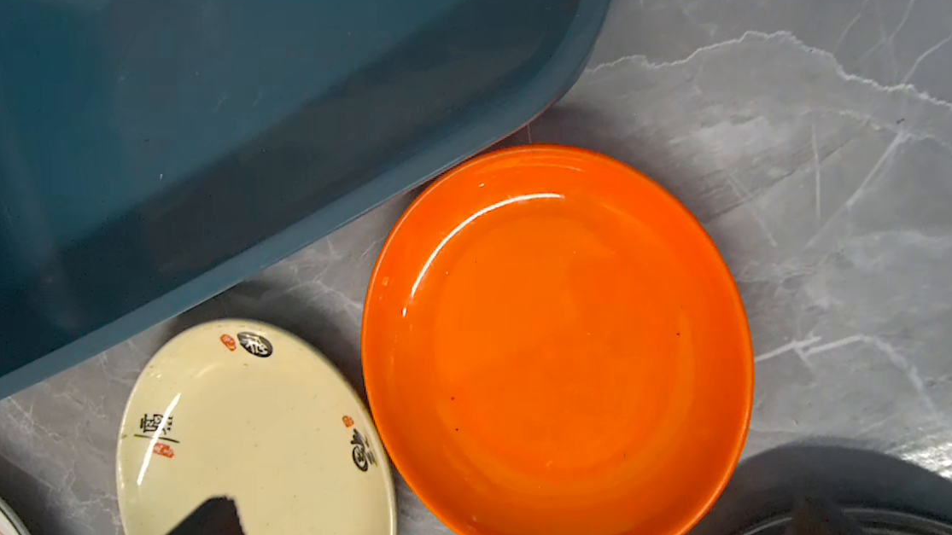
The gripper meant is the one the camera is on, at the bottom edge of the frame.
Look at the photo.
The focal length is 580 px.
How far must you still advance to be level with the orange plate @ (556, 358) in centimeters?
11.8cm

L/R offset to the orange plate @ (556, 358) from the tips in centimeters?
2.0cm right

